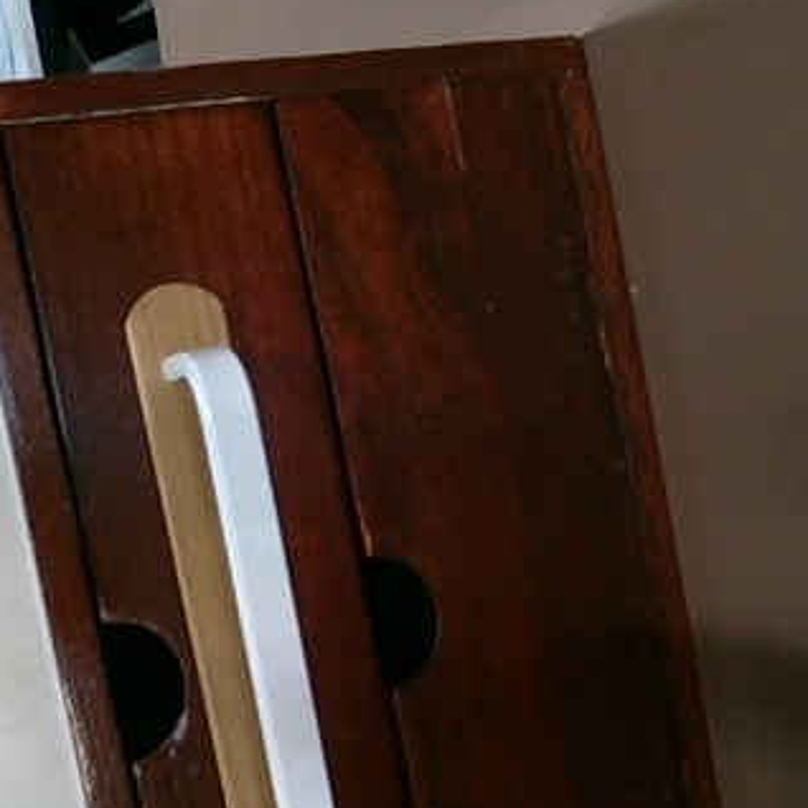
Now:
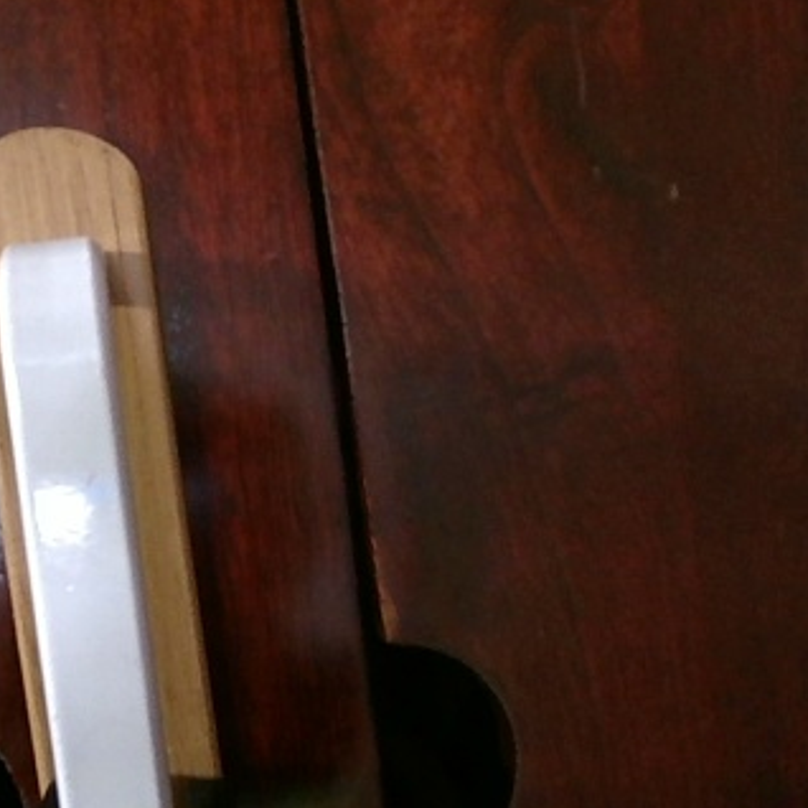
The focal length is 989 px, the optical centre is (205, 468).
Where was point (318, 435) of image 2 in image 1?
[324, 445]
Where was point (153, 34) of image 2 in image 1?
[223, 230]
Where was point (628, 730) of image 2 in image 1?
[492, 594]
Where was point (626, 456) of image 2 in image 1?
[478, 446]
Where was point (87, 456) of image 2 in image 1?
[243, 458]
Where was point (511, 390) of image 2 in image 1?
[420, 414]
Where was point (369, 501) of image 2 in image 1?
[352, 479]
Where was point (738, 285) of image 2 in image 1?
[525, 353]
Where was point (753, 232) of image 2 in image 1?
[530, 325]
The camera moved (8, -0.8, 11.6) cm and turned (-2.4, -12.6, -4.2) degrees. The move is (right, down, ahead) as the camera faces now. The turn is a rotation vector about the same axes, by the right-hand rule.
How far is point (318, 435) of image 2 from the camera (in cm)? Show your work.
Match in image 1: (324, 445)
Lens distortion: small
Corrected for the turn = (324, 445) rotated by (2.4, 12.6, 4.2) degrees = (558, 419)
Parallax in x = 558 - 318 = 240 px
Pixels from centre = 558 - 205 = 353 px
Depth = (focal length * move right - pixels from centre * move ahead) / parallax = (989 * 8 - 353 * 11.6) / 240 = (7912 - 4094.8) / 240 = 3817.2 / 240 = 15.9 cm
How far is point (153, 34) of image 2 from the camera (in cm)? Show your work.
Match in image 1: (223, 230)
Lens distortion: small
Corrected for the turn = (223, 230) rotated by (2.4, 12.6, 4.2) degrees = (466, 188)
Parallax in x = 466 - 153 = 313 px
Pixels from centre = 466 - 205 = 261 px
Depth = (focal length * move right - pixels from centre * move ahead) / parallax = (989 * 8 - 261 * 11.6) / 313 = (7912 - 3027.6) / 313 = 4884.4 / 313 = 15.6 cm
